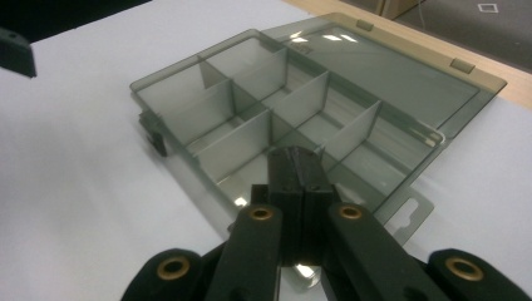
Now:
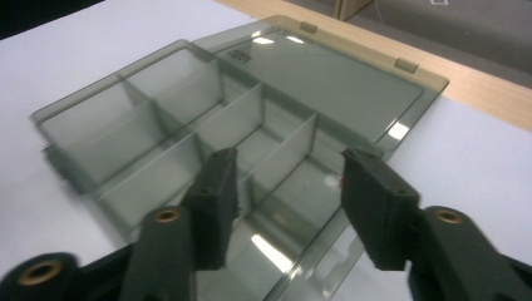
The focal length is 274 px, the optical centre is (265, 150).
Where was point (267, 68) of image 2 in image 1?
[325, 60]
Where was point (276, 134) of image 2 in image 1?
[335, 120]
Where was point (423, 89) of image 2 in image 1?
[478, 89]
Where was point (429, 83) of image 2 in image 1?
[485, 84]
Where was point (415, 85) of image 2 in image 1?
[471, 85]
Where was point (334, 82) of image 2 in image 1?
[389, 77]
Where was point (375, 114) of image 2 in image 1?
[429, 109]
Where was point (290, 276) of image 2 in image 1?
hidden
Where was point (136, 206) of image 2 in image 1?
[216, 168]
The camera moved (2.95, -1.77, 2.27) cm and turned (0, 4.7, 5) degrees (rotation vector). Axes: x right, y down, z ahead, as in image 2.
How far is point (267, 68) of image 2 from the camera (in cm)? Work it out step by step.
Match in image 1: (325, 60)
Lens distortion: small
Corrected for the turn = (325, 60) rotated by (0, -4.7, -5) degrees = (294, 57)
Disparity in x = 294 - 267 = 27 px
Pixels from centre = 294 - 265 = 29 px
Depth = (focal length * move right - pixels from centre * move ahead) / disparity = (274 * 2.95 - 29 * 2.27) / 27 = (808.3 - 65.83) / 27 = 742.47 / 27 = 27.5 cm
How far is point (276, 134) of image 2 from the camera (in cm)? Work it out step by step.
Match in image 1: (335, 120)
Lens distortion: small
Corrected for the turn = (335, 120) rotated by (0, -4.7, -5) degrees = (309, 116)
Disparity in x = 309 - 276 = 33 px
Pixels from centre = 309 - 265 = 44 px
Depth = (focal length * move right - pixels from centre * move ahead) / disparity = (274 * 2.95 - 44 * 2.27) / 33 = (808.3 - 99.88) / 33 = 708.42 / 33 = 21.5 cm
